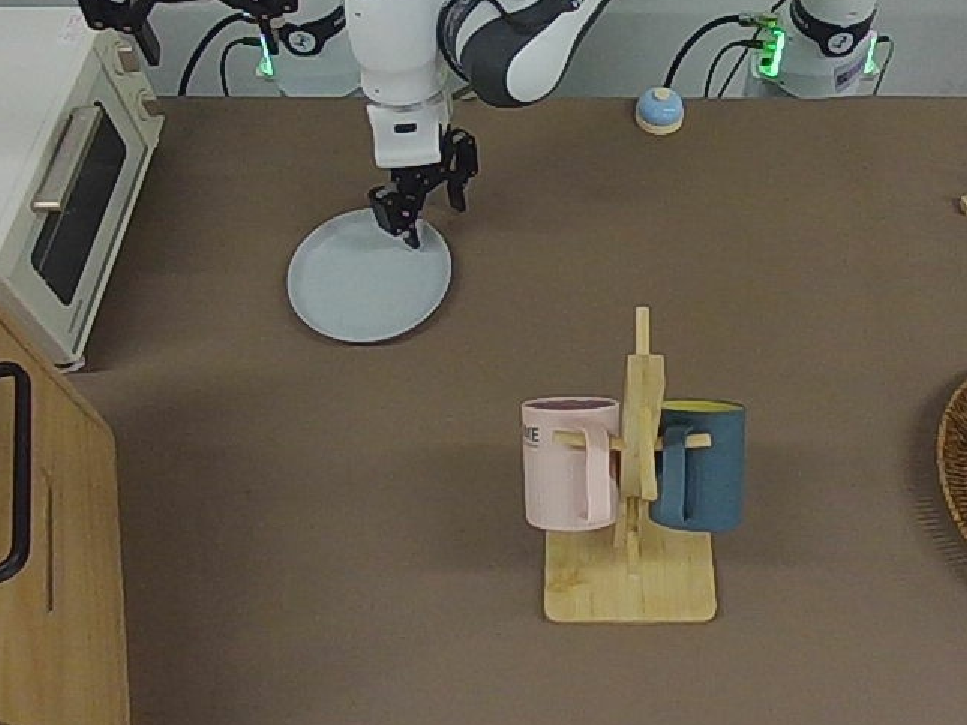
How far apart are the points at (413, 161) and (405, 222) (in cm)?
15.3
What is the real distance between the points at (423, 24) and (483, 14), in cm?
6.0
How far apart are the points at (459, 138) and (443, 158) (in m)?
0.07
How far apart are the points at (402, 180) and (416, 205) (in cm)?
3.9
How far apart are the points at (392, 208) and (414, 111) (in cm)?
13.6
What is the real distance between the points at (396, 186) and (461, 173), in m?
0.11
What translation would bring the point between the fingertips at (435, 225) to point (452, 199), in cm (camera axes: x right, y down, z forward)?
1.9, -3.1, 0.8
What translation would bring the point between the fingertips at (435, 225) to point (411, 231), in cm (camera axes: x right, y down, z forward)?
-2.0, 0.9, -4.7
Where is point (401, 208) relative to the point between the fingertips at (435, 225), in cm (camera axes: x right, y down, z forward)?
-3.1, -1.7, -5.6
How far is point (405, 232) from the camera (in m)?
1.06
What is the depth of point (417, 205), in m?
1.03
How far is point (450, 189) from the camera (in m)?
1.10
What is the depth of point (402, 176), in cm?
100.0
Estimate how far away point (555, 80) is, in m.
0.87
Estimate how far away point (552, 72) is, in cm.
85.9
